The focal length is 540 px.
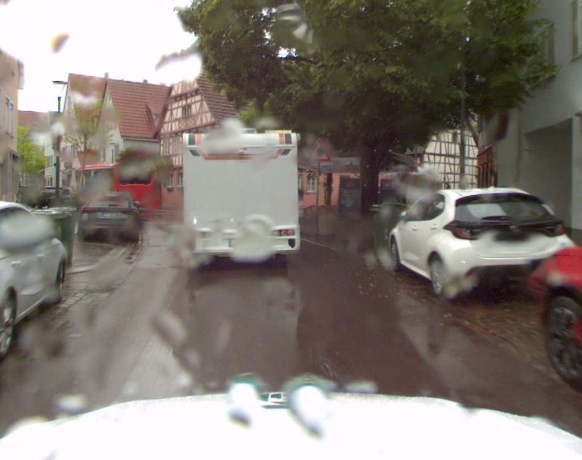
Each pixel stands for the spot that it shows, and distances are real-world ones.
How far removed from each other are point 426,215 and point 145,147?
42.4 meters

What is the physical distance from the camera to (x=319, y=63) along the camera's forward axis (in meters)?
10.8

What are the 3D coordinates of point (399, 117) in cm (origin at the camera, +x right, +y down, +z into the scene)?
(316, -329, 1573)

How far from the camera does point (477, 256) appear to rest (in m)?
6.91

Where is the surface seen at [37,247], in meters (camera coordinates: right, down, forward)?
(-2.88, 0.18, 6.03)

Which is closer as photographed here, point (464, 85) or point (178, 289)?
point (178, 289)

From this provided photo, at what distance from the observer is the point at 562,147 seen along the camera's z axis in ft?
54.8

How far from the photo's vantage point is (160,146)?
39.9 meters

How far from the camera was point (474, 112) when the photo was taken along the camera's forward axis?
554 inches

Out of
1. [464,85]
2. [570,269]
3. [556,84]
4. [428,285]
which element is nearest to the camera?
[570,269]

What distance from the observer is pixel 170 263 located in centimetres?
1013

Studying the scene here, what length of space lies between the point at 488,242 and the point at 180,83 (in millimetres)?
32966

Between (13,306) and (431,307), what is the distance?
217 inches

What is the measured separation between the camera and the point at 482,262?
6.90m

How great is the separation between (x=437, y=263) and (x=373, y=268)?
2.74m

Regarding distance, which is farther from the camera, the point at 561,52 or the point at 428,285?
the point at 561,52

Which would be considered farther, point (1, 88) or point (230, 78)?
point (1, 88)

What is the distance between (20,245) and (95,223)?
32.2 ft

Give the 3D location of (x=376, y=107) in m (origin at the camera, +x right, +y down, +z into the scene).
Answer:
(2.40, -3.49, 15.23)

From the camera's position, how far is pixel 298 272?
10142 mm

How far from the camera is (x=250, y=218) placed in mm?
10193

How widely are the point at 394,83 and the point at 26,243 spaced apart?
899cm

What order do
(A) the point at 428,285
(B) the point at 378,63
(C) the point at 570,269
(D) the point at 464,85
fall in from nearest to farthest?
(C) the point at 570,269 < (A) the point at 428,285 < (B) the point at 378,63 < (D) the point at 464,85
